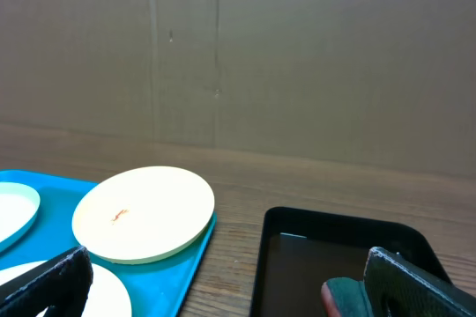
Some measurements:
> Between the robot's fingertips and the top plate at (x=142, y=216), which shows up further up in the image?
the top plate at (x=142, y=216)
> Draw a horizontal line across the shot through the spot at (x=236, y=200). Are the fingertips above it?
no
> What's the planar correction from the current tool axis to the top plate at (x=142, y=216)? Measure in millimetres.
left: 120mm / down: 171mm
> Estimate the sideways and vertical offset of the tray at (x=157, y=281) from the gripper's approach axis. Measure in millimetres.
left: 77mm / down: 182mm
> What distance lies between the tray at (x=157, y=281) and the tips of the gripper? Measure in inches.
about 9.9in
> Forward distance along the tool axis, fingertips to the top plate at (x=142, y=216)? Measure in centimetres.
about 25.9cm
